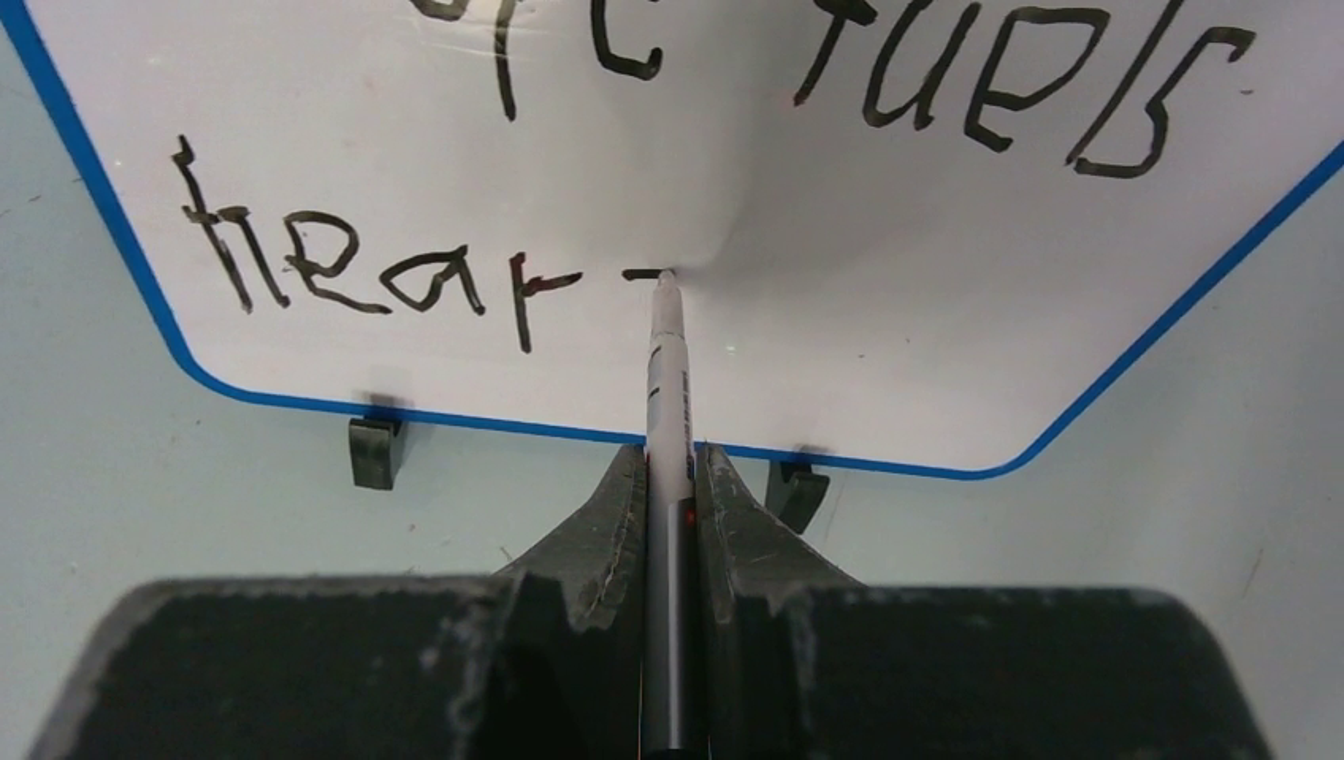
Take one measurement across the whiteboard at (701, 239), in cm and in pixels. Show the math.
True size ≈ 30.6 cm
Edges: (114, 239), (1262, 239)
Apparent size = 1262 - 114 = 1148 px
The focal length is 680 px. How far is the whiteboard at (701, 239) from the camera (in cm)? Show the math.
Distance = focal length × true size / apparent size = 680 × 30.6 / 1148 = 18.1 cm
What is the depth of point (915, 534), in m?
0.288
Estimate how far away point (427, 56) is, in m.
0.144
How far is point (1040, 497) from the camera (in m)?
0.299
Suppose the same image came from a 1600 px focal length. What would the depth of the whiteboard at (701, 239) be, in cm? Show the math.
Distance = focal length × true size / apparent size = 1600 × 30.6 / 1148 = 42.6 cm
